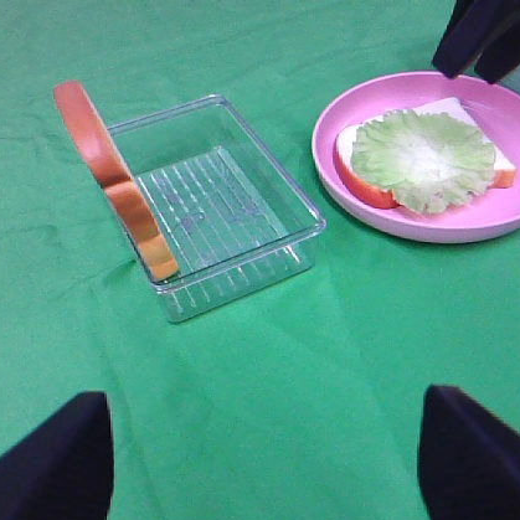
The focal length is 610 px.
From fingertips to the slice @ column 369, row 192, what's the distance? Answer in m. 0.393
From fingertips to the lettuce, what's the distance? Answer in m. 0.431
